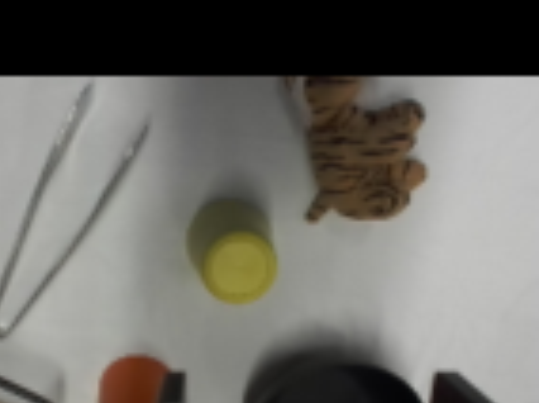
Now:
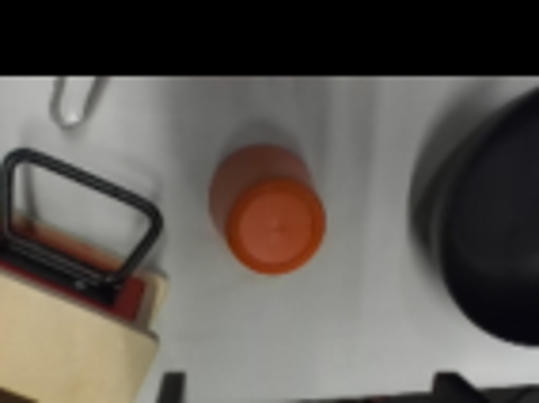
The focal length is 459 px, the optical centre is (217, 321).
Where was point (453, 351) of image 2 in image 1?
out of view
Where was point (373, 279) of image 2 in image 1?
out of view
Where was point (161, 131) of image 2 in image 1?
[67, 340]
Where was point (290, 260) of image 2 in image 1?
out of view
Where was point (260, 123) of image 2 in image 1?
[139, 343]
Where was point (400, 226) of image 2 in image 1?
out of view
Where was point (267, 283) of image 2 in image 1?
out of view
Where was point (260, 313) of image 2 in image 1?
out of view
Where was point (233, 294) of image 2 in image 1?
out of view
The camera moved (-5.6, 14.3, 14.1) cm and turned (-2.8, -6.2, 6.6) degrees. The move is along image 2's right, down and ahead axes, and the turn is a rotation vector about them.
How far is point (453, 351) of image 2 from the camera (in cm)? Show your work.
Same point in image 1: out of view, so can't triangulate
Estimated depth ≈ 39.5 cm
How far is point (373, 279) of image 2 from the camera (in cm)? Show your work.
Same point in image 1: out of view, so can't triangulate
Estimated depth ≈ 36.8 cm
